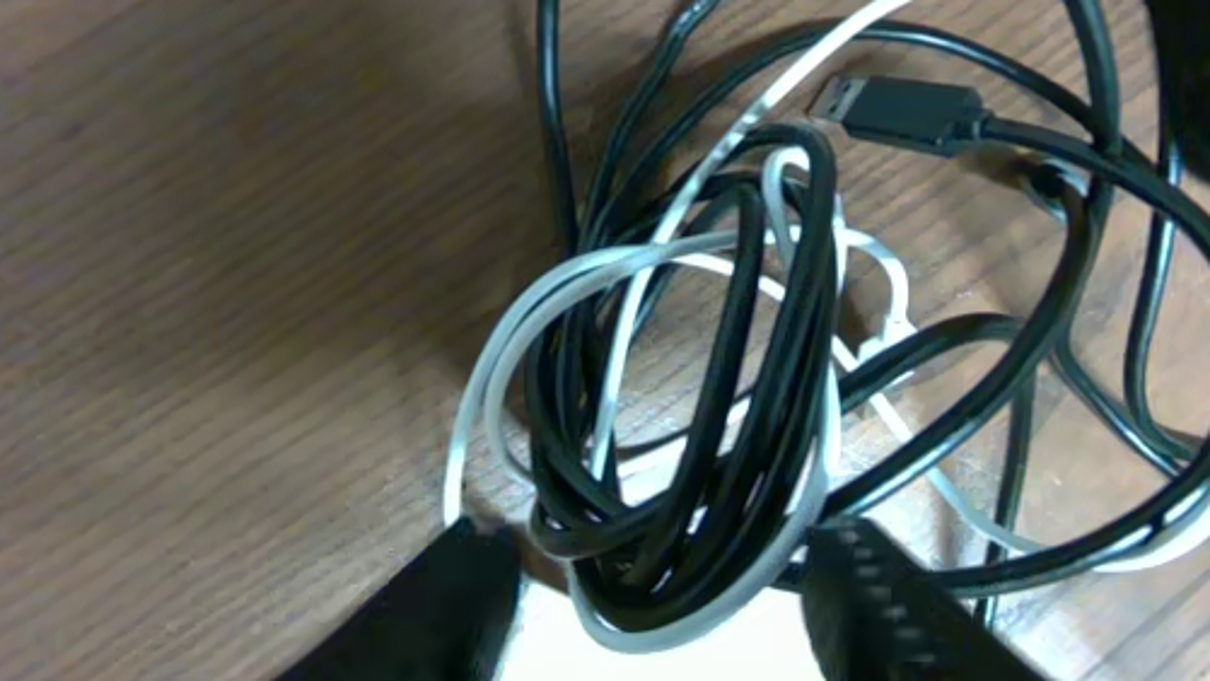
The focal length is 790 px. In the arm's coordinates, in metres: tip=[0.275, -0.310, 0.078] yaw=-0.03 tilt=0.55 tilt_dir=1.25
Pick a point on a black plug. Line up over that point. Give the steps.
Black plug: pixel (902, 105)
Going straight down, the gripper lands at: (639, 533)
Offset right in the image ≈ 0.067 m
Offset up in the image ≈ 0.081 m
Image right, in the arm's axes = (cos(yaw), sin(yaw)) = (cos(-0.03), sin(-0.03)) = (1.000, -0.030)
Image up, in the arm's axes = (-sin(yaw), cos(yaw)) = (0.030, 1.000)
Move = offset right × image right + offset up × image up = 0.067 × (1.000, -0.030) + 0.081 × (0.030, 1.000) = (0.069, 0.079) m
Target = tip + move = (0.275, -0.310) + (0.069, 0.079) = (0.344, -0.231) m
Length of the move = √(0.069² + 0.079²) = 0.105 m
Already lined up (within 0.02 m)? 0.105 ≥ 0.02, so no
